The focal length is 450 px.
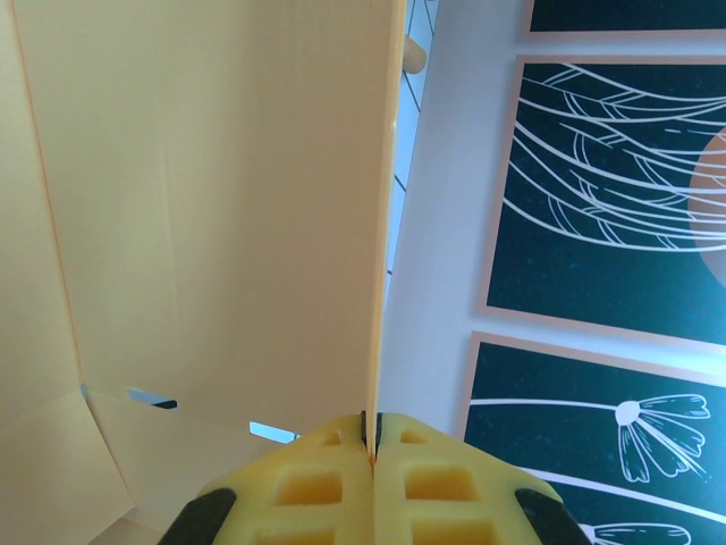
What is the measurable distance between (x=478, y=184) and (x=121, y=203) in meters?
0.491

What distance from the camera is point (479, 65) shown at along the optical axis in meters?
0.568

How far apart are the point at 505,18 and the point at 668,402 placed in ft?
1.620

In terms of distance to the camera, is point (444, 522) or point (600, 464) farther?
point (600, 464)

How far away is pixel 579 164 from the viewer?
52.4 centimetres

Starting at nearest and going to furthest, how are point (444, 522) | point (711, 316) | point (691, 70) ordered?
point (444, 522), point (711, 316), point (691, 70)

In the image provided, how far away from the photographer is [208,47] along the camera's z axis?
0.322 feet

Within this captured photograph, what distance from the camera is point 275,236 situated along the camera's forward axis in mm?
107

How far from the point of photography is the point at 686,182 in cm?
49.0

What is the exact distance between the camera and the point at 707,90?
1.624 feet

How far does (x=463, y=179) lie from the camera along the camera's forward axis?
558 millimetres

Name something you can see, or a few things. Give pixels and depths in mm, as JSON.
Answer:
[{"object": "paper box", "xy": [227, 204], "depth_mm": 109}]

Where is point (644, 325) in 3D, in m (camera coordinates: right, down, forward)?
(0.309, 0.053, 0.487)

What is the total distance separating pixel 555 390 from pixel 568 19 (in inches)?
17.61

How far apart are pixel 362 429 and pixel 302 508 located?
0.024 metres

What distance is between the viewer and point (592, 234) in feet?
1.679

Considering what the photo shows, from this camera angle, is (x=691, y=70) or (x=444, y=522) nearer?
(x=444, y=522)

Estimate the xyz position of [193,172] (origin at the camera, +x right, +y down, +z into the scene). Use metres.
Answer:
(-0.041, -0.026, 0.109)
